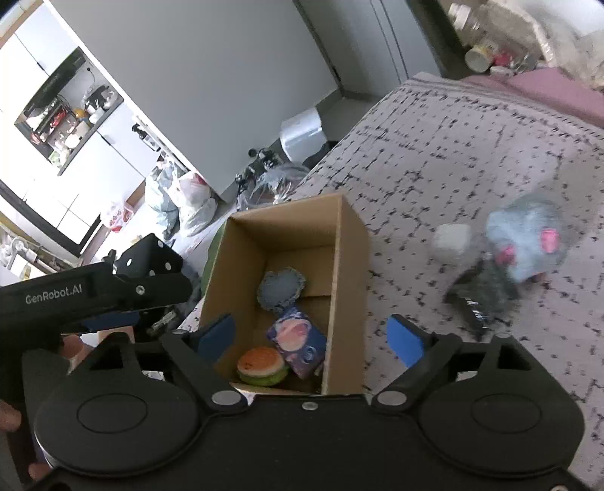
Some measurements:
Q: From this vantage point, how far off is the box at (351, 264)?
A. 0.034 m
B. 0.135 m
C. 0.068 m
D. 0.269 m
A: D.
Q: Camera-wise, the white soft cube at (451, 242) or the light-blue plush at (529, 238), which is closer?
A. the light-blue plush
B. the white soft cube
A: A.
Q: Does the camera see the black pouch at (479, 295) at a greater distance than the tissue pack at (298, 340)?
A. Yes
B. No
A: B.
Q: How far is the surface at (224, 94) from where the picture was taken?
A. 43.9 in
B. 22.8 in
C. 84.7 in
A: A.
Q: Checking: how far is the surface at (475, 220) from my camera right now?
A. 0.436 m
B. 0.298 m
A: B.
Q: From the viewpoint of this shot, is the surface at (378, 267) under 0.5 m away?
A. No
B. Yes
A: B.
